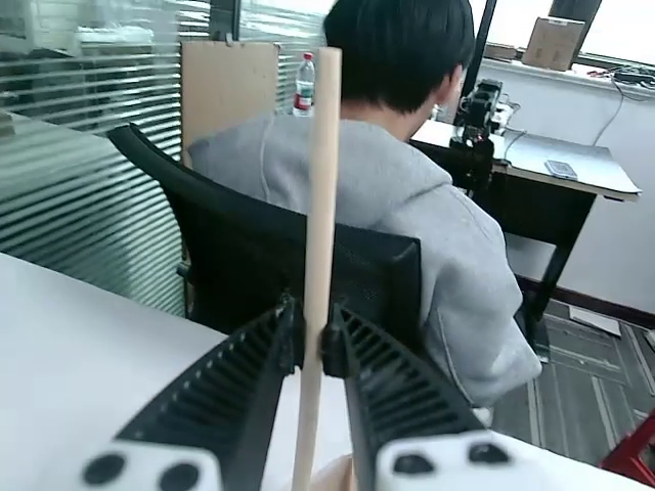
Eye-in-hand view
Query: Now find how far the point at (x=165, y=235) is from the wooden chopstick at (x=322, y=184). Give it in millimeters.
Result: Approximately 1162 millimeters.
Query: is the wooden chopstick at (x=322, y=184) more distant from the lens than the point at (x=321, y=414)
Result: No.
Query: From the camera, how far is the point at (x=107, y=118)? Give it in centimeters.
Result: Approximately 96.3 centimeters.
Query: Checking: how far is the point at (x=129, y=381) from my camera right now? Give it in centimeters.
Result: Approximately 48.8 centimeters.
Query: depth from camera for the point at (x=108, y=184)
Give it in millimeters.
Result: Approximately 1009 millimeters.
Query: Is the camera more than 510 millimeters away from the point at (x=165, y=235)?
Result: Yes.
